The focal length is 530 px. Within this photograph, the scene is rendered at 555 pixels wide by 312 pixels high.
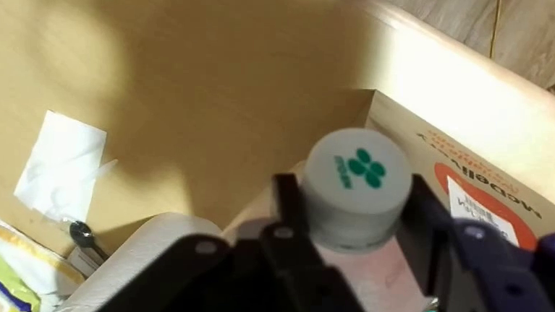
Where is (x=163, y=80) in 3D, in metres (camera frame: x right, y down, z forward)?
(-0.160, -0.106, 0.741)

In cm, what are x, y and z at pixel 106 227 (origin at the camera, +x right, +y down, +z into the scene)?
(-26.5, 11.2, 81.2)

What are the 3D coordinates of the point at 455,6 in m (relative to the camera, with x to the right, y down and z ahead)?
(0.451, -0.382, 1.373)

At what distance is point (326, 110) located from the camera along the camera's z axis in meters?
0.714

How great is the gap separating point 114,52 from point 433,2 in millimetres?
926

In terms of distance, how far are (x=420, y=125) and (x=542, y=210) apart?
0.164 metres

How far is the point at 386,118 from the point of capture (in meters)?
0.594

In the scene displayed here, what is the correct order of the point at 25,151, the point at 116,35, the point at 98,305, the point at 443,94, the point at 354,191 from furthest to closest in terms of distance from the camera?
the point at 25,151 → the point at 116,35 → the point at 443,94 → the point at 98,305 → the point at 354,191

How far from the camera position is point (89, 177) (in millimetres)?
796

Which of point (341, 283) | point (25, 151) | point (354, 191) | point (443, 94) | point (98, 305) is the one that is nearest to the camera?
point (341, 283)

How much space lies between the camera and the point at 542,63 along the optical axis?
4.501 ft

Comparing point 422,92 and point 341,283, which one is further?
point 422,92

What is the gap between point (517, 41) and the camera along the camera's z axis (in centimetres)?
137.0

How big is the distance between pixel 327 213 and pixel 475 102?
0.588m

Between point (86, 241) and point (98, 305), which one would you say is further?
point (86, 241)

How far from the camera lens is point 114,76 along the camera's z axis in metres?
0.753

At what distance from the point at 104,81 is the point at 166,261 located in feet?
2.278

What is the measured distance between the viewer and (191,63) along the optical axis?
0.729 meters

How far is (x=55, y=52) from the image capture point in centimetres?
76.4

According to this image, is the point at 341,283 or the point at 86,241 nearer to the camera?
the point at 341,283

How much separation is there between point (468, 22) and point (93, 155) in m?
1.023

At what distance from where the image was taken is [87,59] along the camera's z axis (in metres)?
0.756

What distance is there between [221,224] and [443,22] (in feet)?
2.980
